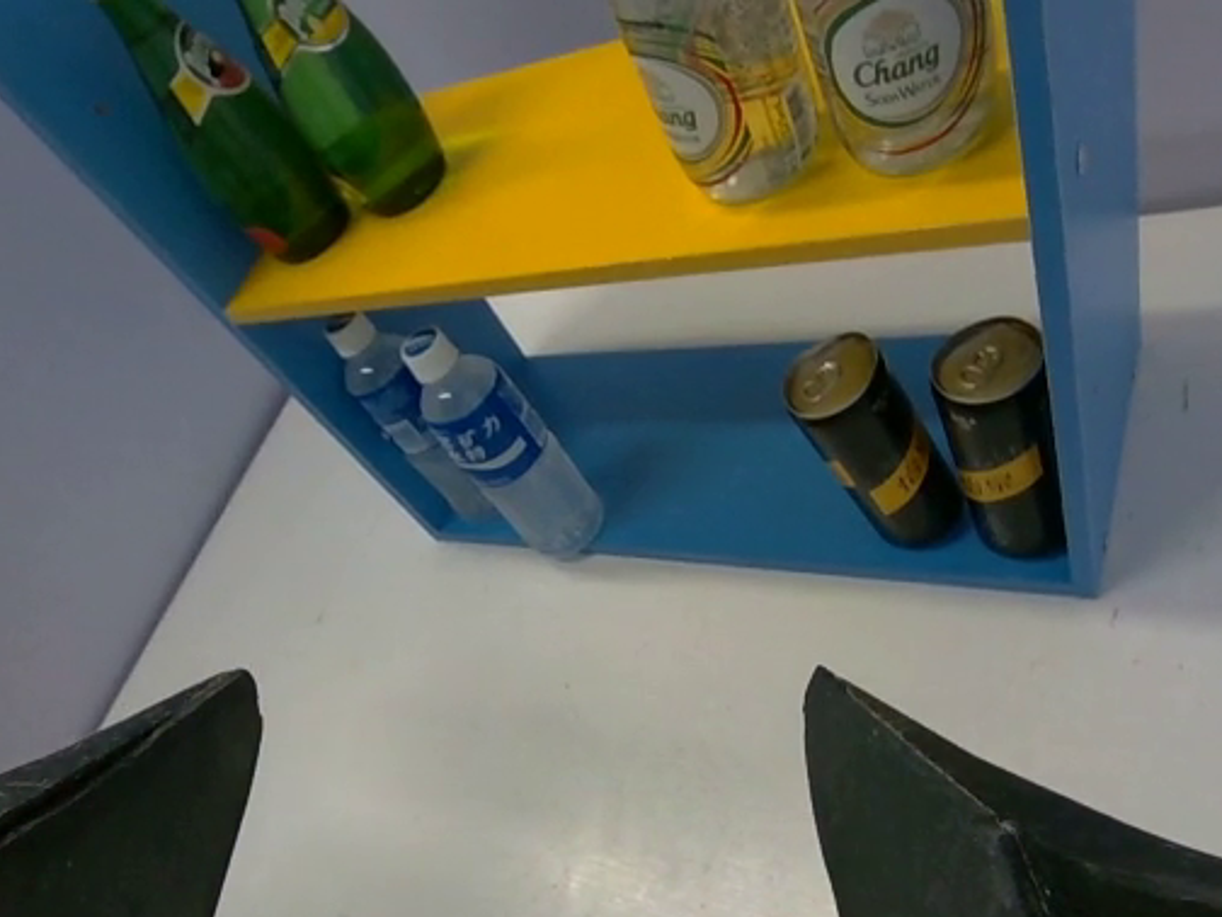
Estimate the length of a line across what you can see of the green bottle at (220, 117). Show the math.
Real size ~ 5.6 cm
Endpoints: (182, 145), (261, 89)
Size in the image = sqrt((261 - 182)**2 + (145 - 89)**2) = 97 px
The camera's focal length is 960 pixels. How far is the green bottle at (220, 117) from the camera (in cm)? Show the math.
Distance = focal length * real size / size in the image = 960 * 5.6 / 97 = 55.4 cm
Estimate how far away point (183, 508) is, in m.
1.00
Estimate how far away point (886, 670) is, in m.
0.57
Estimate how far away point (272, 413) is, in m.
1.09
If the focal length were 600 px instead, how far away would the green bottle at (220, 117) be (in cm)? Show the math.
Distance = focal length * real size / size in the image = 600 * 5.6 / 97 = 34.6 cm
